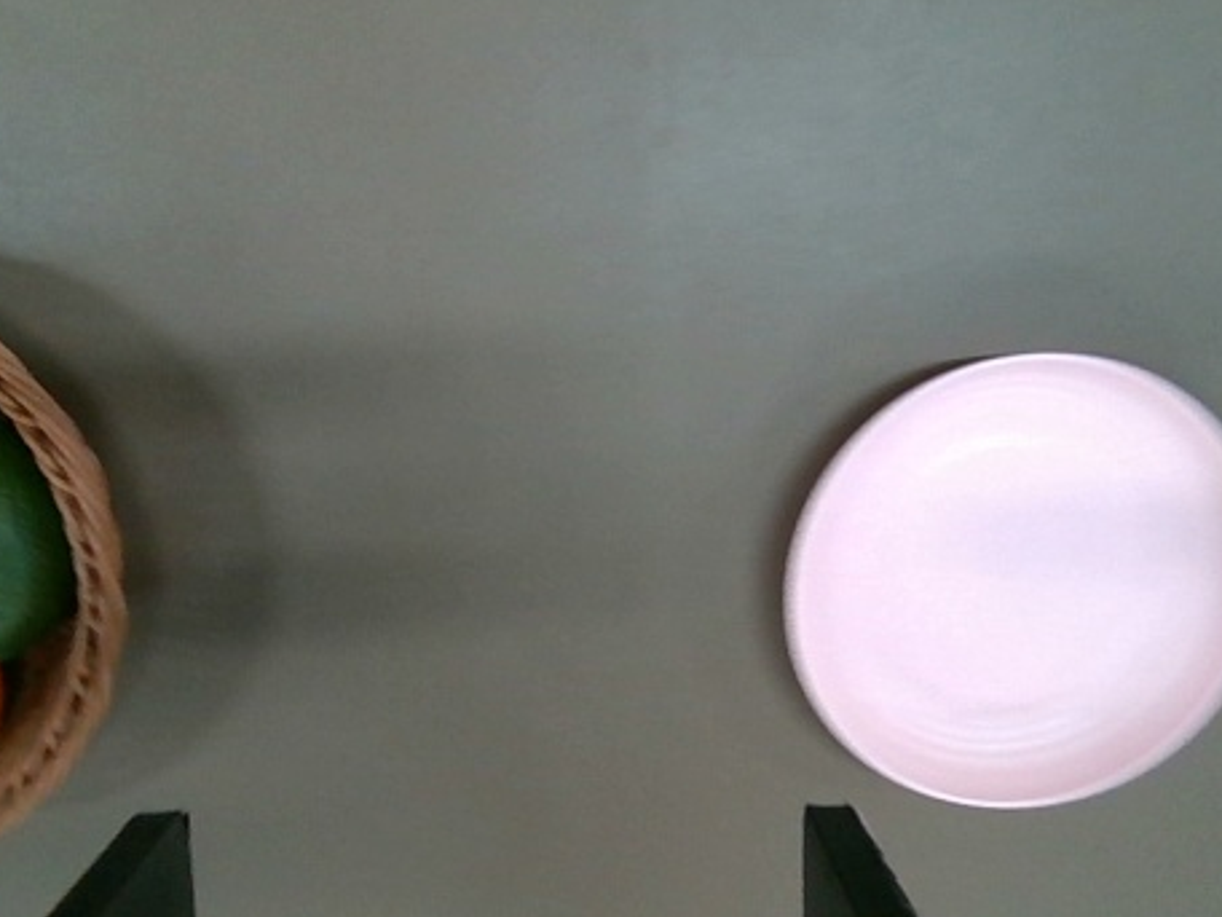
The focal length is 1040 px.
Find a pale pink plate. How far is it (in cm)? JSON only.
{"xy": [1033, 564], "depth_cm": 44.2}
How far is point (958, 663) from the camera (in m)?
0.449
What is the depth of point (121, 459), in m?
0.440
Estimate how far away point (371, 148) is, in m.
0.417
